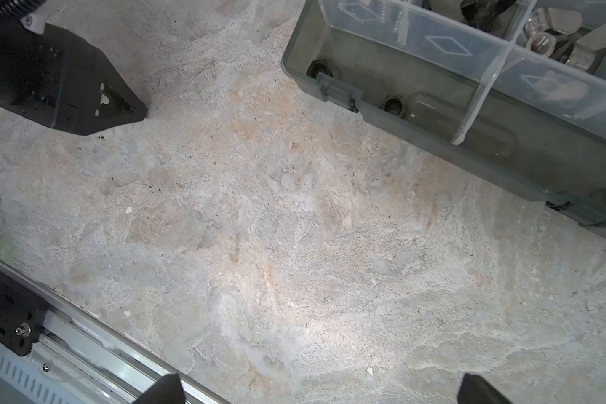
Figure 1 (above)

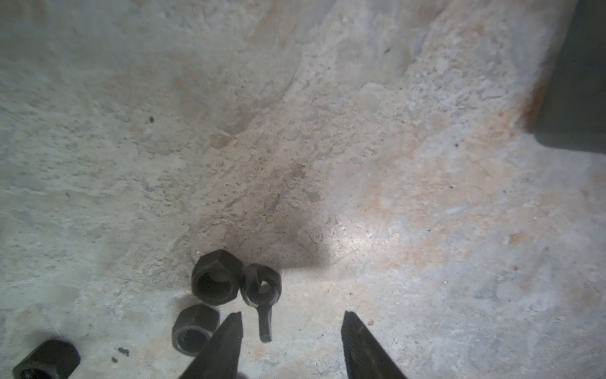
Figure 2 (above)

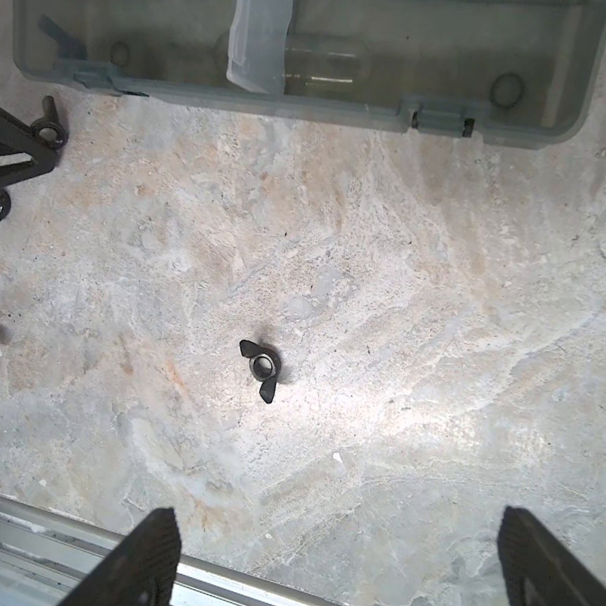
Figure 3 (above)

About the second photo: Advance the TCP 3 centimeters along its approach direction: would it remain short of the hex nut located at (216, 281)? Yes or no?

No.

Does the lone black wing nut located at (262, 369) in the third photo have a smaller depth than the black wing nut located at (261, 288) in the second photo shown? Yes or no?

No.

